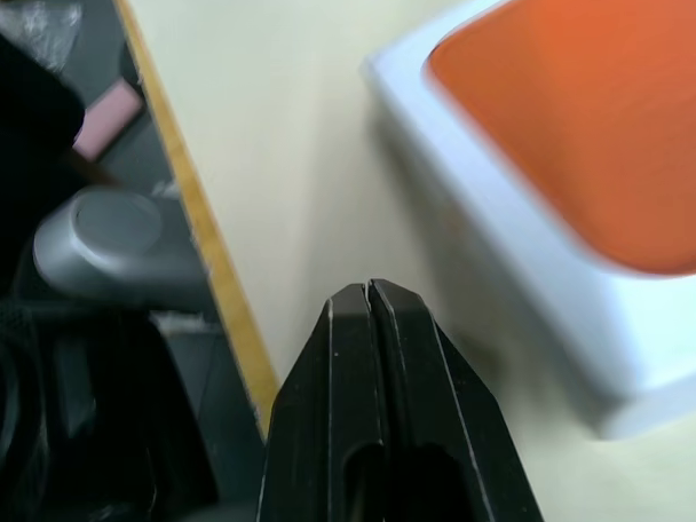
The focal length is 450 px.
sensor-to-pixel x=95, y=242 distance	321 millimetres
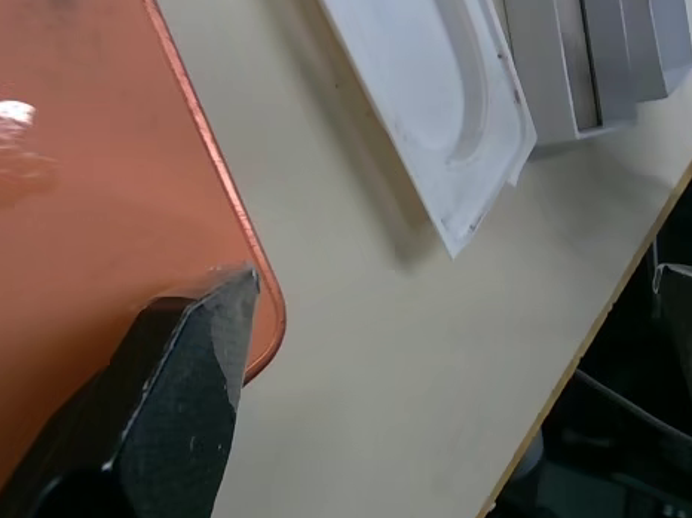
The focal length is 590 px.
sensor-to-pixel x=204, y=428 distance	77 millimetres
